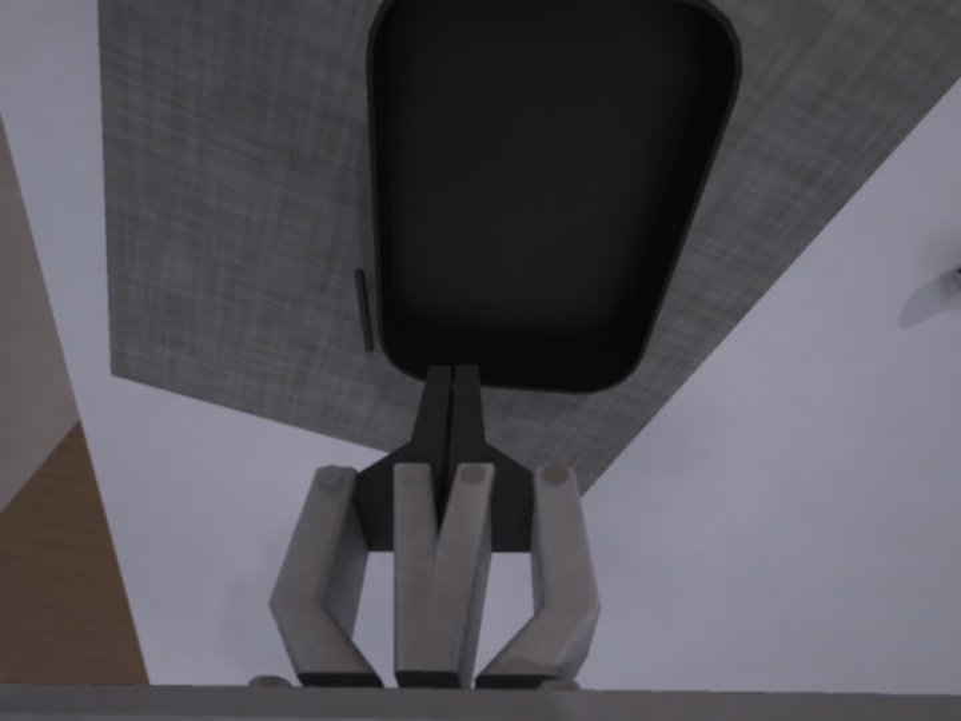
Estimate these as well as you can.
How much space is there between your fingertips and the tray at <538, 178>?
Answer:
128 millimetres.
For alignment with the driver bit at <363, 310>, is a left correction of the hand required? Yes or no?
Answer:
Yes.
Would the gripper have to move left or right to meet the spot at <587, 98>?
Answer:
Right.
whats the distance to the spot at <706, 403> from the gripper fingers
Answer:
225 millimetres.
